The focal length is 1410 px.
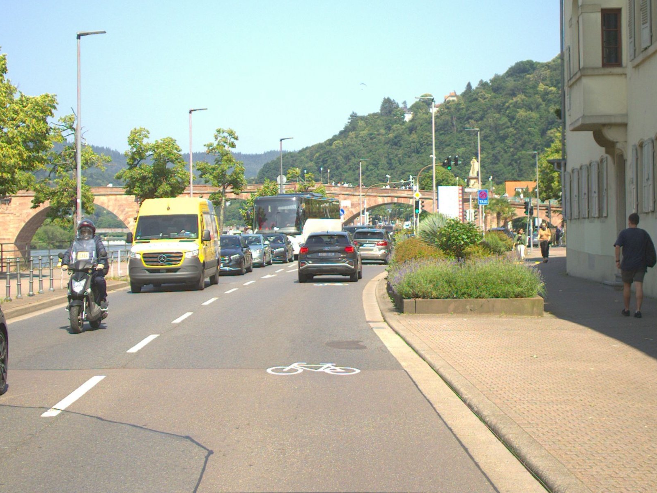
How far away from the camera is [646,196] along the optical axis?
100ft

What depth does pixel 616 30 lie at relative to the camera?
3143 centimetres

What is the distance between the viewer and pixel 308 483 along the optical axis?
8.47 meters

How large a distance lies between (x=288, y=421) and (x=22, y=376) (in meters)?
4.11

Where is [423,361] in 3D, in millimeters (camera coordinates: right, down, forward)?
(1094, 1319, 16283)

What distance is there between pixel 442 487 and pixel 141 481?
5.89ft

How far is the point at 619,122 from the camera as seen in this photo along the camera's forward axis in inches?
1234

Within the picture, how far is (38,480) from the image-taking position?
27.1ft

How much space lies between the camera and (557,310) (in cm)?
2631

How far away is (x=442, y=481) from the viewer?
856 cm

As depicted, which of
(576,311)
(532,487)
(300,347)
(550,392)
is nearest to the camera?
(532,487)

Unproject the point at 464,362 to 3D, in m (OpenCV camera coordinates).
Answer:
(1.50, 1.28, 15.61)

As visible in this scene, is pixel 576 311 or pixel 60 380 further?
pixel 576 311

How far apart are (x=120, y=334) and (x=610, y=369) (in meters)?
8.03

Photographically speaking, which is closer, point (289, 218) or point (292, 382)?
point (292, 382)

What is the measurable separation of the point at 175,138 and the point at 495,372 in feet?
177

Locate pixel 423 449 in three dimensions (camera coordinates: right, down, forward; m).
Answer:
(0.66, 1.40, 9.82)

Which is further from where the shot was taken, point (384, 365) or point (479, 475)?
point (384, 365)

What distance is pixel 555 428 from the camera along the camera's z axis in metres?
10.5

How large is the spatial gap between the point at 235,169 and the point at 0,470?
232ft

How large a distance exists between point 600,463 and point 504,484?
0.73m

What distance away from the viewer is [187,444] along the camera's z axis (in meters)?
9.80

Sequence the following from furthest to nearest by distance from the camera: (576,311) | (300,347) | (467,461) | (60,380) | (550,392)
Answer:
(576,311), (300,347), (60,380), (550,392), (467,461)
